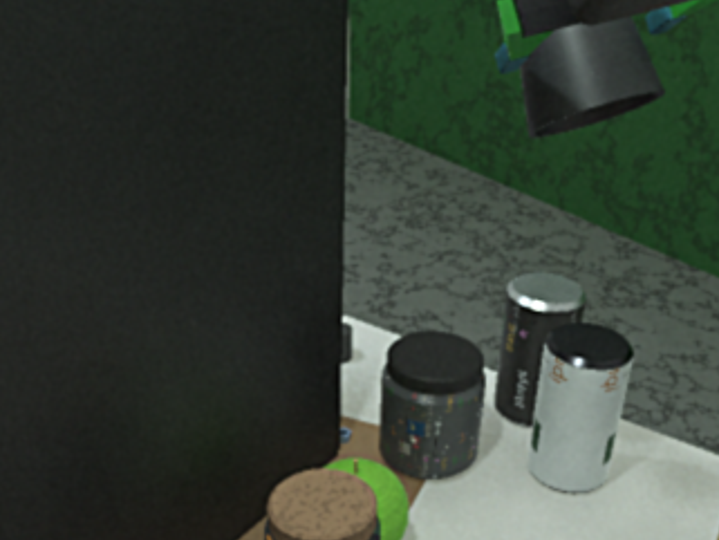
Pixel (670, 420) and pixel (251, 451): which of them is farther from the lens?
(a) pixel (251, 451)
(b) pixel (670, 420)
b

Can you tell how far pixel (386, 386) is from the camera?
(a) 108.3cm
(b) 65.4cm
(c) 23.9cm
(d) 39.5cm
b

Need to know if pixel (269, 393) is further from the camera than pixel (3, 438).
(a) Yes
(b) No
a

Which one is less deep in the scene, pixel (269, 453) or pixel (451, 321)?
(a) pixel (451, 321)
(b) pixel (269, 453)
b

